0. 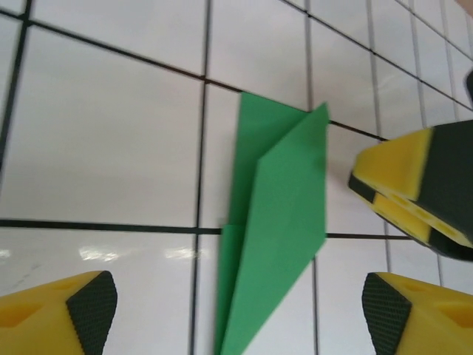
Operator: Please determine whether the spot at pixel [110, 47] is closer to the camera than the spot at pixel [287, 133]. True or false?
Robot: True
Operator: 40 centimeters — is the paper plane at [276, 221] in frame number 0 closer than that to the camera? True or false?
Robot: True
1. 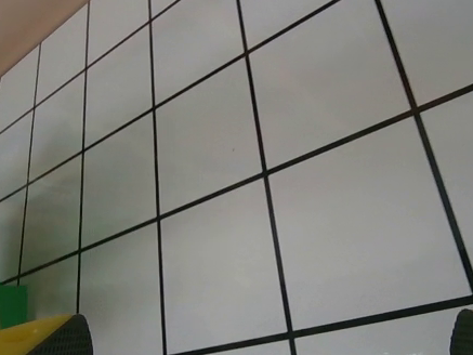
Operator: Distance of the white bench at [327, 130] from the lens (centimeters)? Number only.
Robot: 25.8
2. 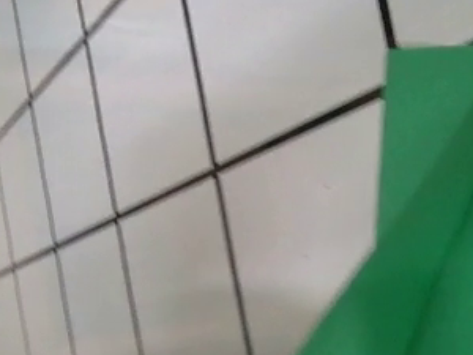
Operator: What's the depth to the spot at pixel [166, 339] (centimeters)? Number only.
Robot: 30.1
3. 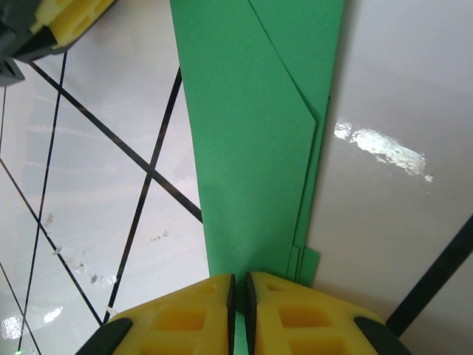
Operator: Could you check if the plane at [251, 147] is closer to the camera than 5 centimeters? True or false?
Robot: False
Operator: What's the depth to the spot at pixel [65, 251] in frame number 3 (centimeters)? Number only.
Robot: 18.5
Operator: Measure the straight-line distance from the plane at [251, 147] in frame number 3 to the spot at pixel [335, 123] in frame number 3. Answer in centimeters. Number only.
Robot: 2.5
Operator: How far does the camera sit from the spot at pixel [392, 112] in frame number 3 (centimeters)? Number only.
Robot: 6.7
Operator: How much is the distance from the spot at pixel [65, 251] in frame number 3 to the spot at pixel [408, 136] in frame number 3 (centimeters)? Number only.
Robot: 19.8
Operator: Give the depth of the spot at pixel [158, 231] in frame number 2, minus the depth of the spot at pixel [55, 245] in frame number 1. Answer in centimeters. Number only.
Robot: -10.8
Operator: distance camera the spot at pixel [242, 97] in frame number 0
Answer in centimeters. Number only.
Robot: 21.1
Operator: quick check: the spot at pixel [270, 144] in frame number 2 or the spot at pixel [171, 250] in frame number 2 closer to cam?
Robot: spot at pixel [270, 144] in frame number 2
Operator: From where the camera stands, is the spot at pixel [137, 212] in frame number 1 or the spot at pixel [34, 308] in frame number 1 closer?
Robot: spot at pixel [137, 212] in frame number 1
